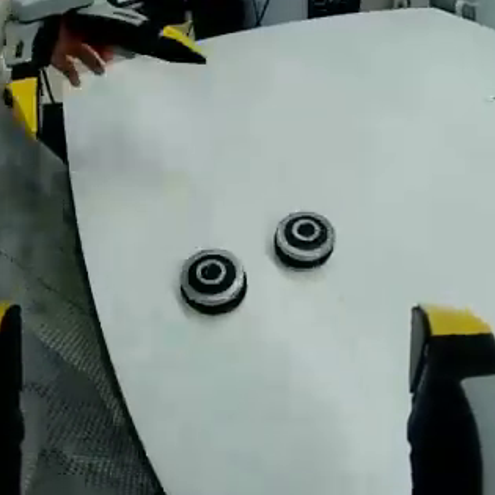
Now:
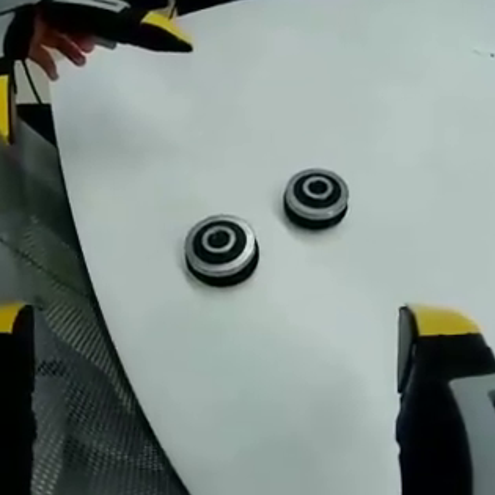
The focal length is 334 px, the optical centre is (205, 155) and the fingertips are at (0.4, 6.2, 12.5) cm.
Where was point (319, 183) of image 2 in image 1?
[308, 225]
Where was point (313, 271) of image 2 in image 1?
[298, 306]
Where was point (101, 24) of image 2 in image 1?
[121, 36]
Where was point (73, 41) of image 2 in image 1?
[94, 51]
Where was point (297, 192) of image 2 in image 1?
[287, 233]
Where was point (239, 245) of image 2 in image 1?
[229, 279]
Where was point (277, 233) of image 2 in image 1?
[266, 269]
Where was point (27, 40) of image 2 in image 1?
[52, 47]
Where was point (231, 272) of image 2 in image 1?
[221, 302]
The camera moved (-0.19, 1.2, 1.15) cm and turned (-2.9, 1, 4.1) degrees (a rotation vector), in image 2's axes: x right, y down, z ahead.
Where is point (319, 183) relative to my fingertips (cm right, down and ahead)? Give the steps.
Same point in image 1: (308, 225)
Lens distortion: too large to triangulate
Estimated depth ≈ 21.1 cm
Right of the camera ≈ 7.5 cm
Down from the camera ≈ 1.8 cm
From the fingertips = (right, down, depth) - fingertips = (7.5, 1.8, 21.1) - (0.4, 6.2, 12.5) = (7.1, -4.4, 8.6) cm
Between the fingers? no
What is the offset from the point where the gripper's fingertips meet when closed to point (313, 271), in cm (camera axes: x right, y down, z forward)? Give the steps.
Same point in image 1: (298, 306)
Lens distortion: too large to triangulate
Estimated depth ≈ 18.3 cm
Right of the camera ≈ 6.4 cm
Down from the camera ≈ 6.8 cm
From the fingertips = (right, down, depth) - fingertips = (6.4, 6.8, 18.3) - (0.4, 6.2, 12.5) = (6.0, 0.6, 5.8) cm
Between the fingers? no
